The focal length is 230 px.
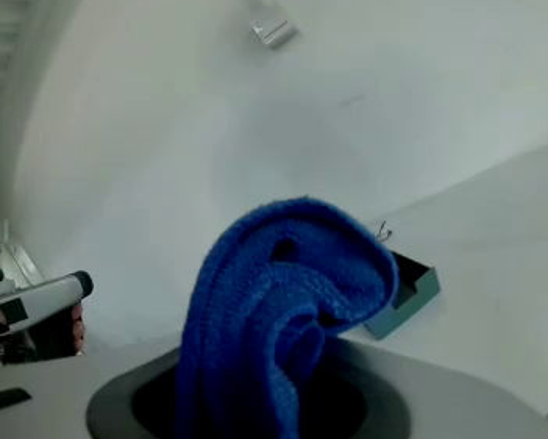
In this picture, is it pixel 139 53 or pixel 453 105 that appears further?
pixel 139 53

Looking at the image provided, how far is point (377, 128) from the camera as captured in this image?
0.541 meters

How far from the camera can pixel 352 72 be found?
50.2 cm

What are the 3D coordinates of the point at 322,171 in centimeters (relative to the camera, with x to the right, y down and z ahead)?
(13.1, -13.0, 62.3)

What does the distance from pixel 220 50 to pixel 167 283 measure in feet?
3.241

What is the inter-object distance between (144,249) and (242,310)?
1098 millimetres

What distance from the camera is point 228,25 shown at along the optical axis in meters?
0.517

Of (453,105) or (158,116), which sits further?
(158,116)

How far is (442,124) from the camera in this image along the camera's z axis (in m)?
0.489

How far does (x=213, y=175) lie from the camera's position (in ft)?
2.375

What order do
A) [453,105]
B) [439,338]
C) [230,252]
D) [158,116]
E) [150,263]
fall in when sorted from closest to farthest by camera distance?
1. [230,252]
2. [439,338]
3. [453,105]
4. [158,116]
5. [150,263]

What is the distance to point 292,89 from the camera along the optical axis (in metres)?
0.555

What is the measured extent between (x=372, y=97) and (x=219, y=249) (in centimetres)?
59.6

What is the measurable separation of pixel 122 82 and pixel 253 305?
0.948 m

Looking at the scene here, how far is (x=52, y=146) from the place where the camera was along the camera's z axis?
909 mm

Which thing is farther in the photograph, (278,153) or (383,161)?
(278,153)

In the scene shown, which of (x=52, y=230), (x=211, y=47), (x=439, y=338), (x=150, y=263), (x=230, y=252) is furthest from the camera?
(x=52, y=230)

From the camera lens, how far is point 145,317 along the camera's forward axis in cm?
127.1

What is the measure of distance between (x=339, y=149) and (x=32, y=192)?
6.538 ft

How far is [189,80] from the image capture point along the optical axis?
1.997 ft

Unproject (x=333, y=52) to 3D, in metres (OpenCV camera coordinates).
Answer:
(0.150, -0.400, 0.491)

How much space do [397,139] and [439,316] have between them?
420 mm

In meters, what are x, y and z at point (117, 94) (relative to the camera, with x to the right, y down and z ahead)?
(-0.563, -0.462, 0.686)
